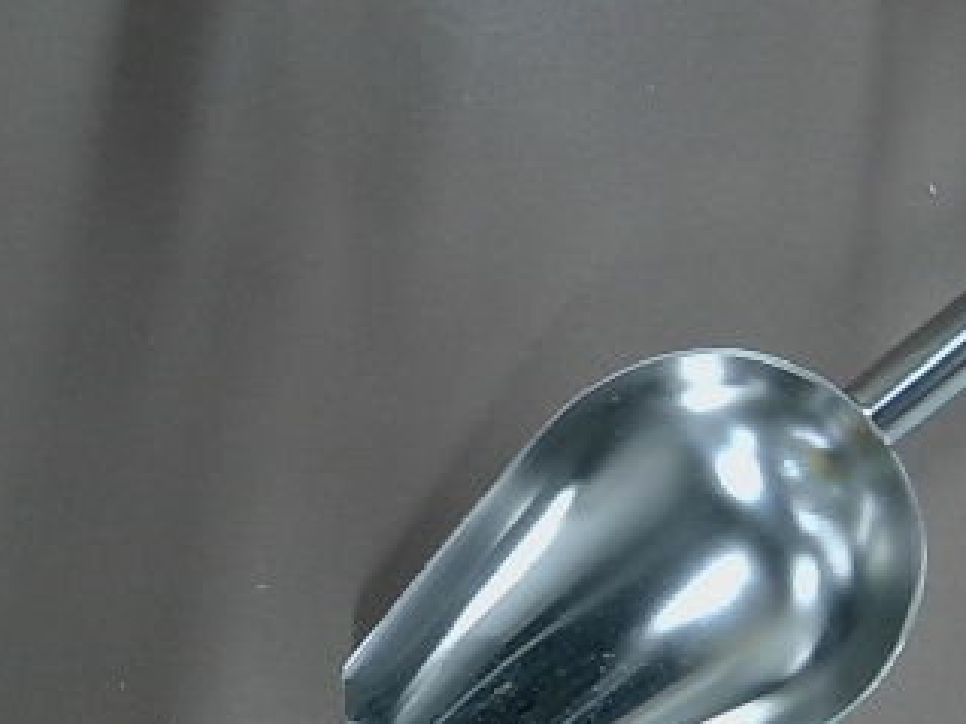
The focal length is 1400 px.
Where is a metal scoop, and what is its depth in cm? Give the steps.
Location: (661, 607)
Edge pixels: (675, 352), (919, 596)
Size in the image = sqrt((919 - 675)**2 + (596 - 352)**2) = 345 px
True size ~ 7.9 cm
Depth = focal length * true size / size in the image = 1400 * 7.9 / 345 = 32.1 cm
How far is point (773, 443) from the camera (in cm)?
33.1
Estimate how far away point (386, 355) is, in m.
0.361
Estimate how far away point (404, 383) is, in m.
0.361
